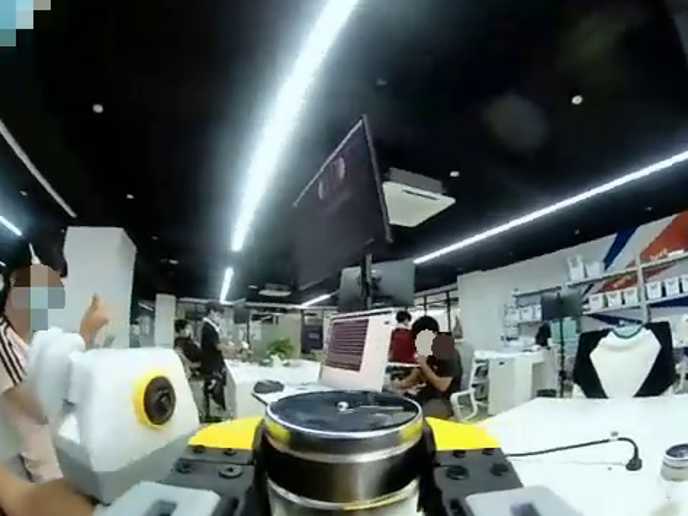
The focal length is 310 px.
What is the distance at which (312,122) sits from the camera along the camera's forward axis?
2379 mm

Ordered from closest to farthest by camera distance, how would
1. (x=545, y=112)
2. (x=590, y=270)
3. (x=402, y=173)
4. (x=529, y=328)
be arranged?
(x=545, y=112) < (x=402, y=173) < (x=590, y=270) < (x=529, y=328)

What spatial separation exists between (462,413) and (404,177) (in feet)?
7.415

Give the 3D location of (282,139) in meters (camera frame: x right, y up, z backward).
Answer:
(-0.486, 0.950, -2.280)

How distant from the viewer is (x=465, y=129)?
2.371 metres

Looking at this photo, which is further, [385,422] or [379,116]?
[379,116]

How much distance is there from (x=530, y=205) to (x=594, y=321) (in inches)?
87.24

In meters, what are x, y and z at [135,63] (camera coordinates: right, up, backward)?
(-1.430, 1.408, -1.430)

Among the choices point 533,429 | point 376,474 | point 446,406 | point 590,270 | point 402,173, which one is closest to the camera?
point 376,474

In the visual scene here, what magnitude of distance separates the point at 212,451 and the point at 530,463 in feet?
2.075

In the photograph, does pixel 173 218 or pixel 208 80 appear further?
pixel 173 218

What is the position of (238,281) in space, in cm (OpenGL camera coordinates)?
(-189.6, -41.1, -527.9)

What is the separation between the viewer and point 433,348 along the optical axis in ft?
6.795

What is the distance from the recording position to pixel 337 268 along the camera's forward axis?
2.879 feet

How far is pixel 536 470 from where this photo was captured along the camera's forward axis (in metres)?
0.377

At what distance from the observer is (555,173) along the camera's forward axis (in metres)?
2.751

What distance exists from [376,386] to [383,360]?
0.069m

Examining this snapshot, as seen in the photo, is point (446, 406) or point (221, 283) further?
point (221, 283)

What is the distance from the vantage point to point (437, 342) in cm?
207.6

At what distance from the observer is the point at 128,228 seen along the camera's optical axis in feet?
13.142

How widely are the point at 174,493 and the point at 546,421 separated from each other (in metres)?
0.956

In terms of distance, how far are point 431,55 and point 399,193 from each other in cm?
161.2

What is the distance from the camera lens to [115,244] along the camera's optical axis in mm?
3855
